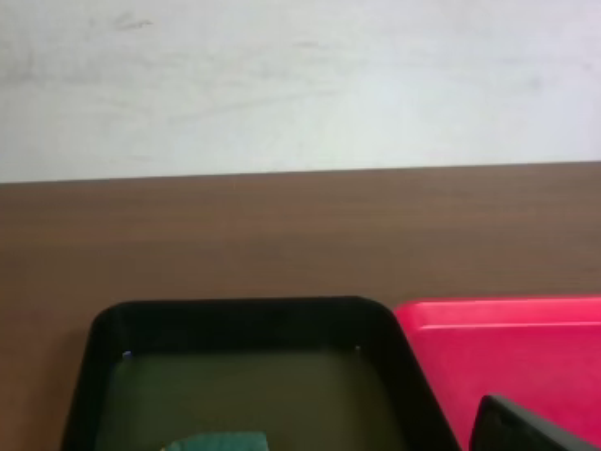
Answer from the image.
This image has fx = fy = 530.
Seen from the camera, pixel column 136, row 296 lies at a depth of 40 centimeters.
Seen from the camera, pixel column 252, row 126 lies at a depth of 61 centimeters.
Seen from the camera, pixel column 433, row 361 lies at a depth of 36 centimeters.
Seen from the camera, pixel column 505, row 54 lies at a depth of 64 centimeters.
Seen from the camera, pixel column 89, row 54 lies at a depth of 53 centimeters.
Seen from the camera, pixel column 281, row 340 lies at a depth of 35 centimeters.
